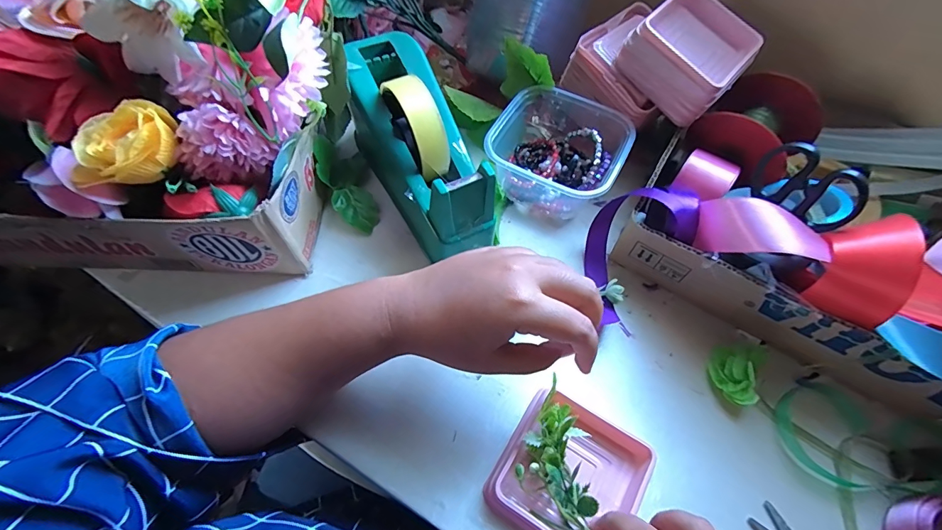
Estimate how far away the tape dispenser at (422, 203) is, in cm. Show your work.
Edge pixels: (355, 40), (478, 247)
True size ≈ 20.6 cm
Size in pixels = √((478 - 355)² + (247 - 40)²) = 241 px
Focal length ≈ 410 px
Distance from the camera = focal length · true size / size in pixels = 410 · 20.6 / 241 = 35.0 cm
